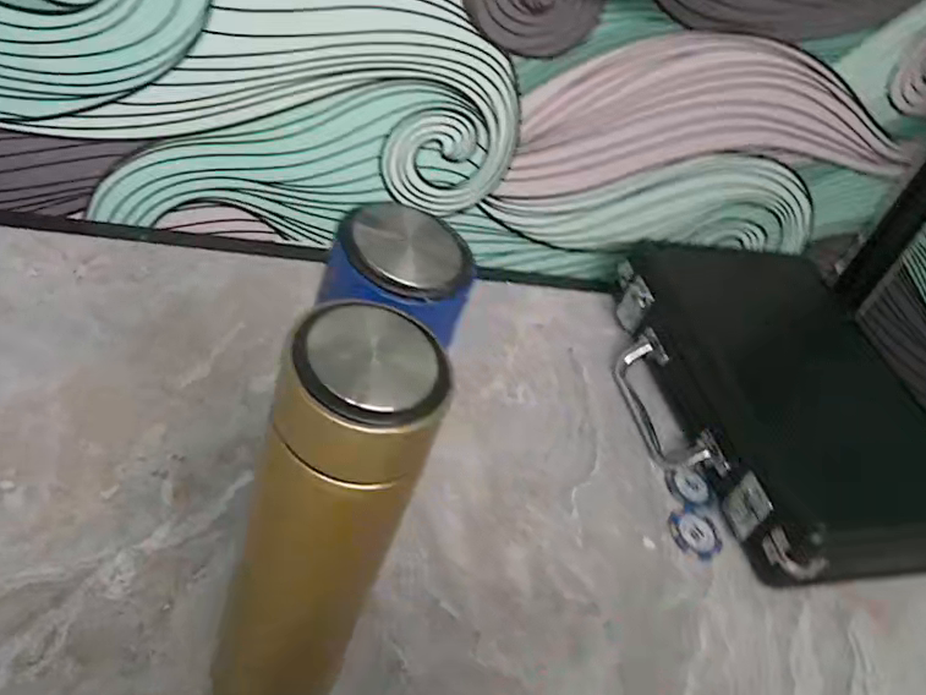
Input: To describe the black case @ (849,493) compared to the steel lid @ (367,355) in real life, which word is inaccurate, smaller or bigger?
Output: smaller
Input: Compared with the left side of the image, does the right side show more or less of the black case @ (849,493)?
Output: more
